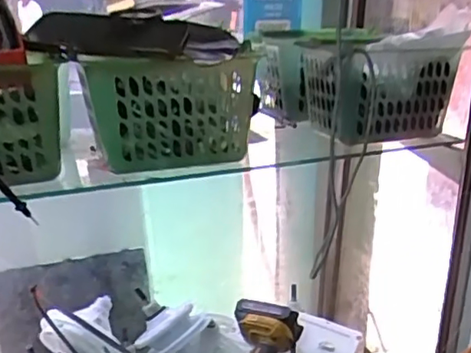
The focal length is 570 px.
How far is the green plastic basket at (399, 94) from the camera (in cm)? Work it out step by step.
Opposite edges: (255, 73), (457, 73)
Actual span: about 30.3 cm
Span in the image = 457 - 255 = 202 px
Distance = focal length * actual span / span in the image = 570 * 30.3 / 202 = 85.5 cm
